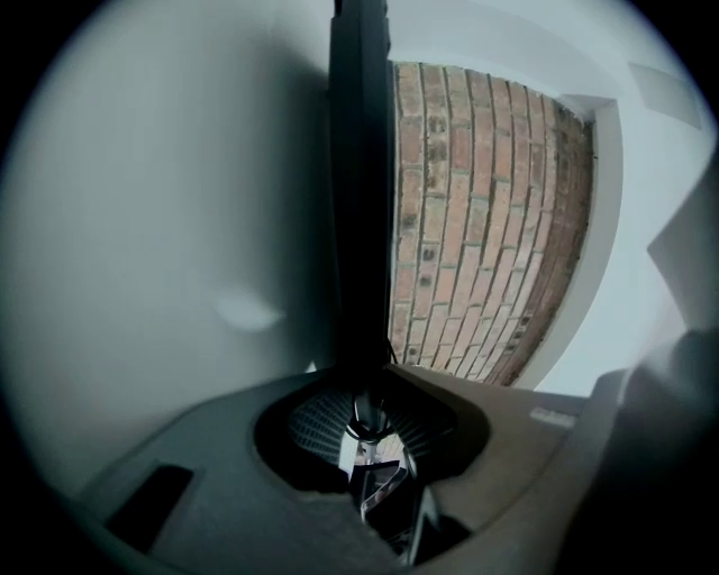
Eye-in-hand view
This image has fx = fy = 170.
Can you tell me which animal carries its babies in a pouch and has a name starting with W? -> A wombat carries its babies in a pouch.
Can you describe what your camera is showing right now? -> A round fisheye view shows a dark vertical bar up the middle, a smooth pale surface on the left, a section of brickwork on the right, and grey and black gripper parts at the bottom.
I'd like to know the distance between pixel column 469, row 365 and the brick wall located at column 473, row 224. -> 60.1 centimeters
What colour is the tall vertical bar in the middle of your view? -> Black
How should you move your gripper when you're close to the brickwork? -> Move slowly and avoid scraping the gripper against the rough bricks.
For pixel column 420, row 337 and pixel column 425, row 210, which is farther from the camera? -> pixel column 420, row 337
